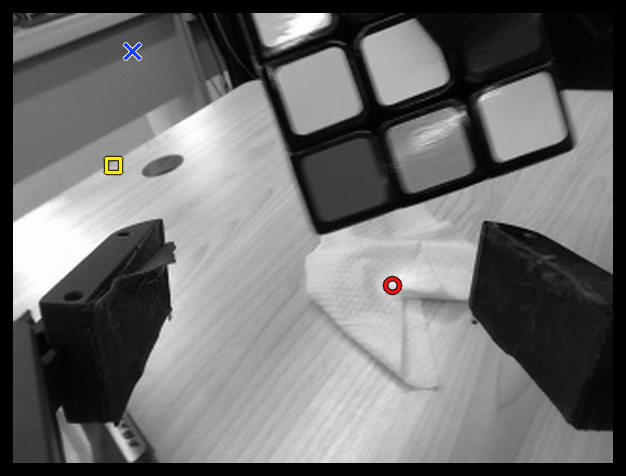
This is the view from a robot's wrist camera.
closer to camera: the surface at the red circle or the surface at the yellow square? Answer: the surface at the red circle
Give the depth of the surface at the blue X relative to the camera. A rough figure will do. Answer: roughly 1543 mm
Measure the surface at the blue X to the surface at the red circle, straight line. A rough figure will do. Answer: roughly 1687 mm
